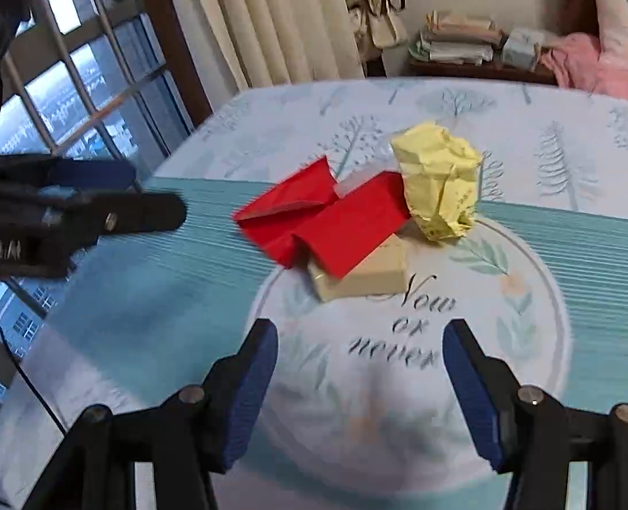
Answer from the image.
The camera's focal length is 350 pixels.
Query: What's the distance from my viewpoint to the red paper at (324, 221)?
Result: The distance from the camera to the red paper at (324, 221) comes out to 206 millimeters.
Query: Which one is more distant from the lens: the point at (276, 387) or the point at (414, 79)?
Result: Comparing how far the point at (276, 387) and the point at (414, 79) are from the camera, the farther is the point at (414, 79).
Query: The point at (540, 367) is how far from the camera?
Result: The point at (540, 367) appears at a camera distance of 156 millimeters.
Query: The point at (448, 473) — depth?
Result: Measured from the camera, the point at (448, 473) is 138 millimeters away.
